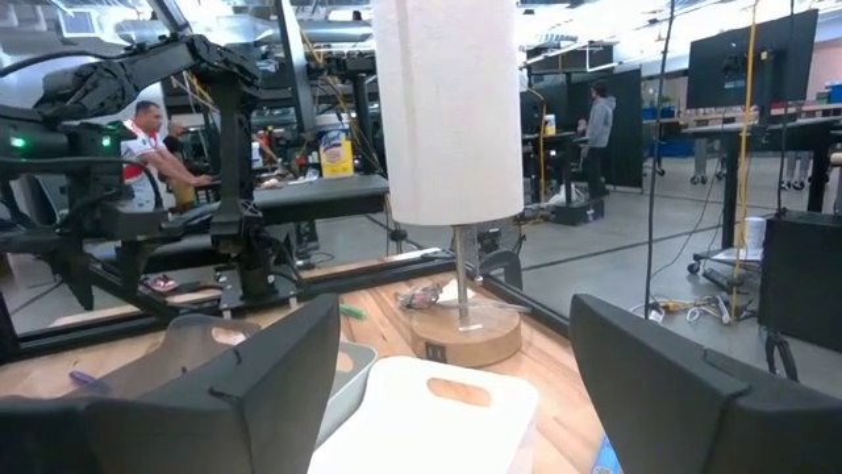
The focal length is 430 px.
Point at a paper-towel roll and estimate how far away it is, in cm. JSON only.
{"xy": [445, 40], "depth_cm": 38.7}
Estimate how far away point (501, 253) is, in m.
0.773
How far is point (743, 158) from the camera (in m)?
2.522
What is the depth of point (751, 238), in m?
2.621
